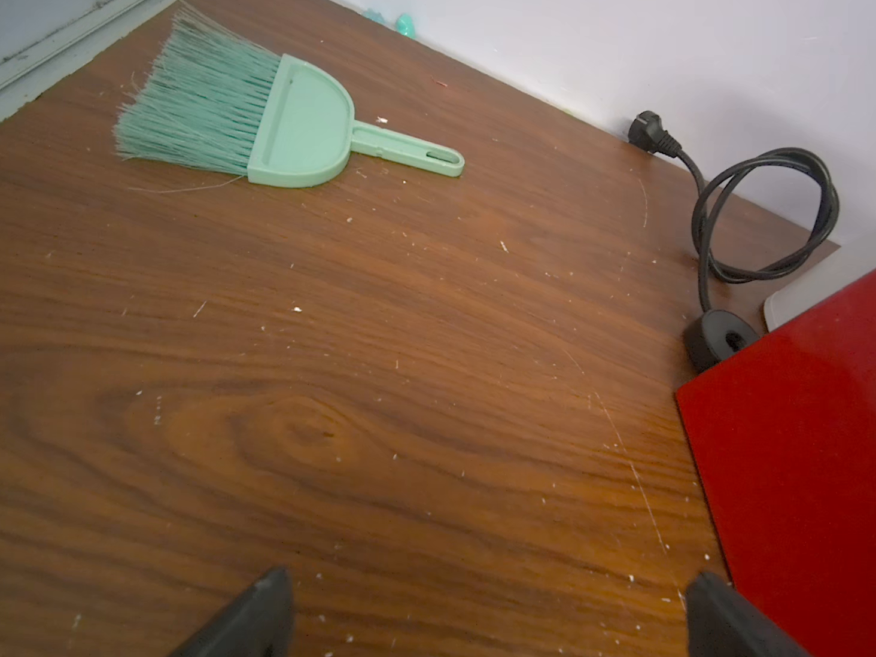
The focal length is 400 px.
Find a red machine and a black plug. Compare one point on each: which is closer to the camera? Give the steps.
Red machine: pixel (873, 431), depth: about 16.9 cm
Black plug: pixel (649, 137), depth: about 42.2 cm
Depths: 16.9 < 42.2
Answer: red machine
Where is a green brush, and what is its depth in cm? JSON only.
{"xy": [239, 110], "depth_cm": 25.3}
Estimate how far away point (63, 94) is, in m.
0.225
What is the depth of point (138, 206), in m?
0.205
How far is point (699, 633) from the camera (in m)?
0.084
